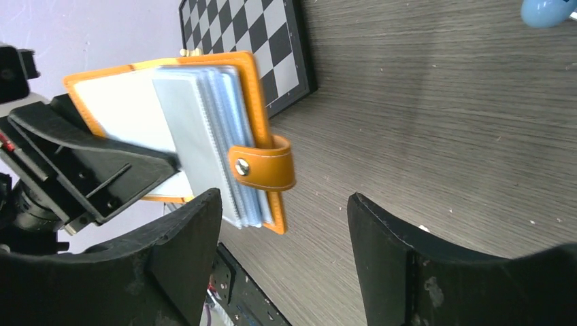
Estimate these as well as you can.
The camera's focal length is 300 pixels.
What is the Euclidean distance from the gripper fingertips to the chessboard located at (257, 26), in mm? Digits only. 272
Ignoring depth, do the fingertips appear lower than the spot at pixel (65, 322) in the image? no
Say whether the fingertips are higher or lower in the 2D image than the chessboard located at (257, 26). lower
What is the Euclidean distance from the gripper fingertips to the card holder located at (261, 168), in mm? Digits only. 19
